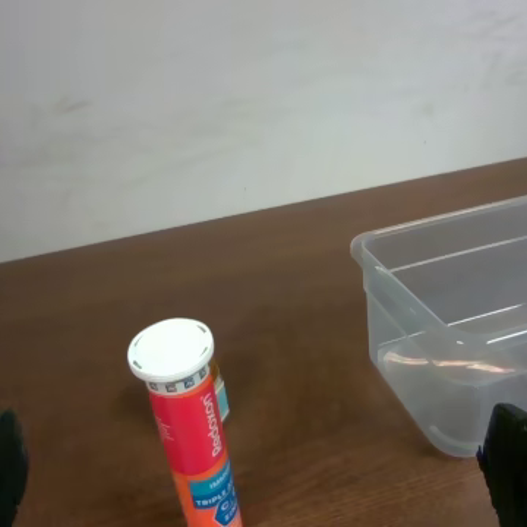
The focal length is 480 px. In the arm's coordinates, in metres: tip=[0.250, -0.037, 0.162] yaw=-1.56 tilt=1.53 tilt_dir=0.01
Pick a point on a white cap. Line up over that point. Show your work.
White cap: at (172, 350)
Spot straight below the gripper: below the picture
Offset right in the picture ≈ -0.037 m
Offset up in the picture ≈ 0.077 m
Picture right, in the arm's axes = (cos(yaw), sin(yaw)) = (cos(-1.56), sin(-1.56)) = (0.011, -1.000)
Picture up, in the arm's axes = (-sin(yaw), cos(yaw)) = (1.000, 0.011)
Move = offset right × picture right + offset up × picture up = -0.037 × (0.011, -1.000) + 0.077 × (1.000, 0.011) = (0.077, 0.038) m
Goal = tip + move = (0.250, -0.037) + (0.077, 0.038) = (0.327, 0.001) m
Length of the move = √(0.077² + 0.038²) = 0.086 m
Lined up already (within 0.02 m)? 0.086 ≥ 0.02, so no
